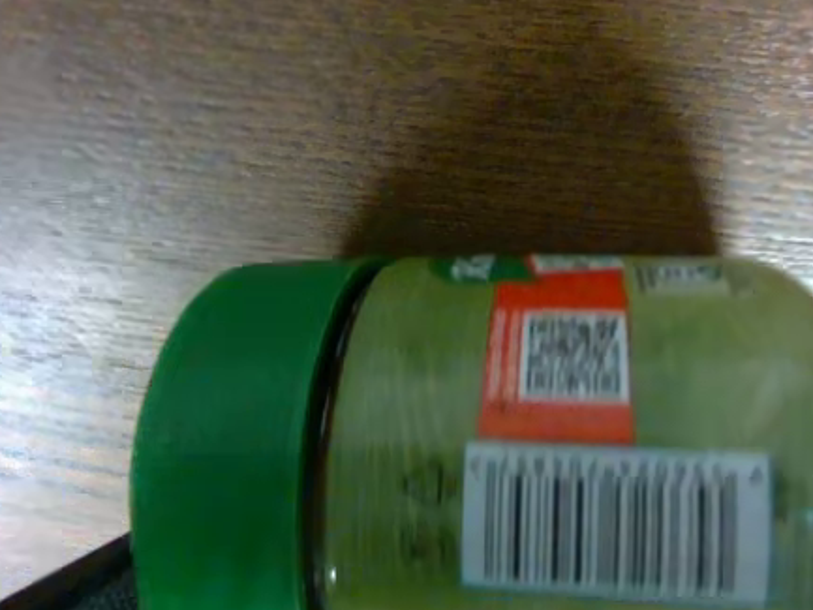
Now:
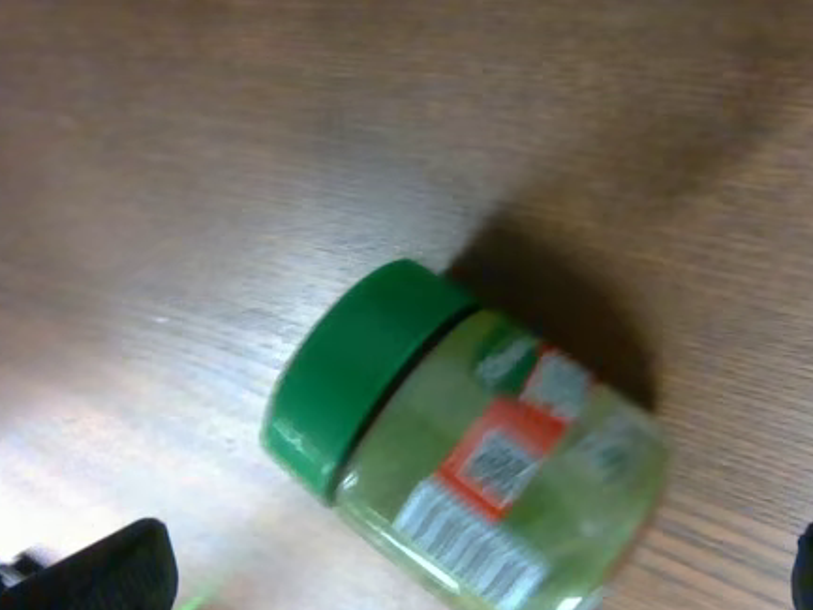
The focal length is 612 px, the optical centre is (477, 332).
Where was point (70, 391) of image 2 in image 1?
out of view
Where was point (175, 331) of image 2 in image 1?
out of view
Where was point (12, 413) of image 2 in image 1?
out of view
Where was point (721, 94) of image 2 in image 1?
out of view
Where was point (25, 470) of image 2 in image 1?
out of view
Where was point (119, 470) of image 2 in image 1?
out of view
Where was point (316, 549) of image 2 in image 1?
out of view
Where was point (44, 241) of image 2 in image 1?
out of view
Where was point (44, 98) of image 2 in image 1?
out of view
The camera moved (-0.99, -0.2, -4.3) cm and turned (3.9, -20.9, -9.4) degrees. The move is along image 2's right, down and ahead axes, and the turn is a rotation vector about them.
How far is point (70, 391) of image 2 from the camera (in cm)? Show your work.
In image 1: out of view, so can't triangulate
Depth by eye ≈ 36.3 cm
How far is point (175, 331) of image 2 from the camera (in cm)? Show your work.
In image 1: out of view, so can't triangulate
Depth by eye ≈ 27.2 cm
